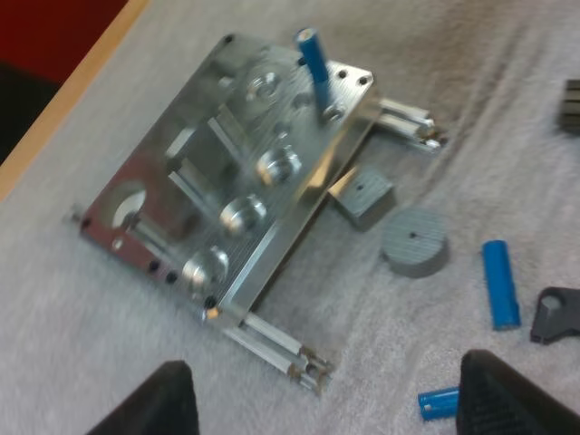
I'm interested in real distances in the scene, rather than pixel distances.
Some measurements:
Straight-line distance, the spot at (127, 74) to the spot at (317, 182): 34.3cm.
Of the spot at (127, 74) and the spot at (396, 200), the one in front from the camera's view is the spot at (396, 200).
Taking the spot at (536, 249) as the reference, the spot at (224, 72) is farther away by 12.4cm.
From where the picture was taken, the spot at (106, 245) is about 48.3cm away.
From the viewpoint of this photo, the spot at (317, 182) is 45.9cm away.
